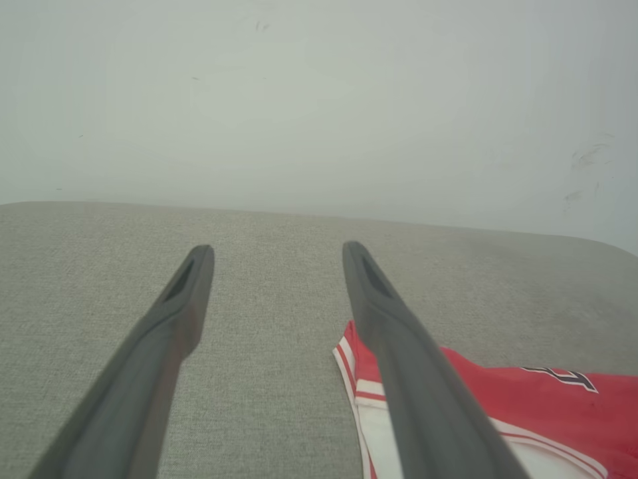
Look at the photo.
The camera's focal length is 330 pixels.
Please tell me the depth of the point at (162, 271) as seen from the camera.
332mm

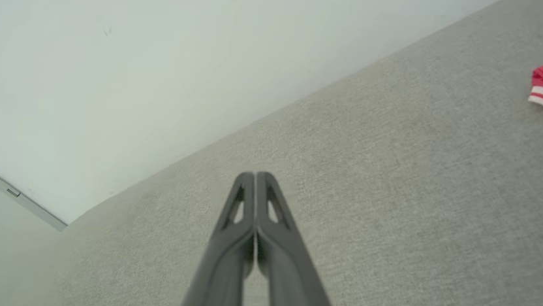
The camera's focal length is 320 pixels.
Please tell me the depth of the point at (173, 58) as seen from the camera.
671mm

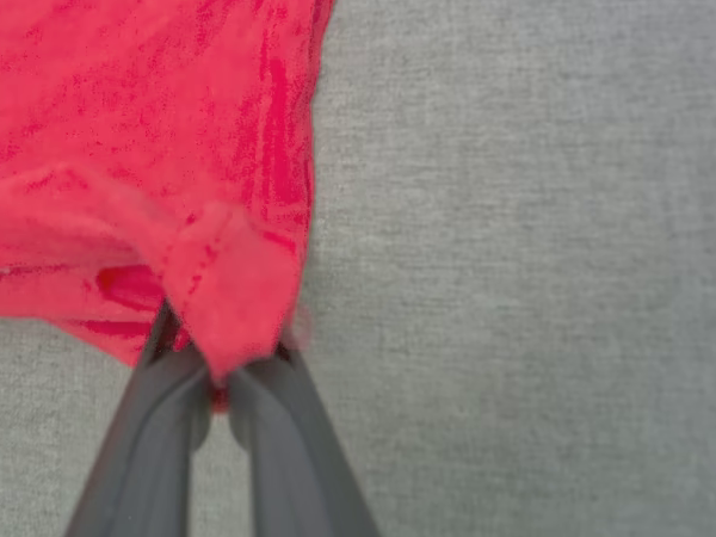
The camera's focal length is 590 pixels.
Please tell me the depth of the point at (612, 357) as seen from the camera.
167mm

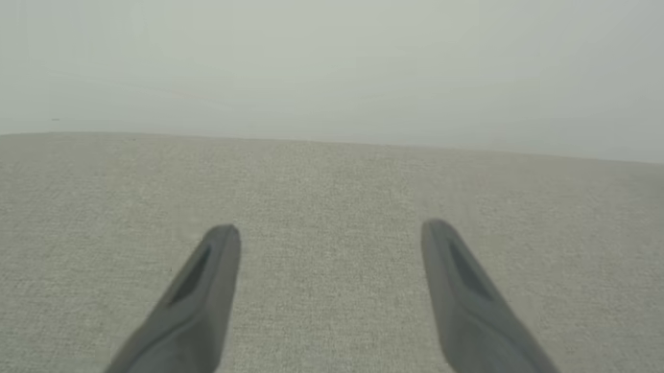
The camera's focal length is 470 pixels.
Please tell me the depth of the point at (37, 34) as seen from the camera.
637mm

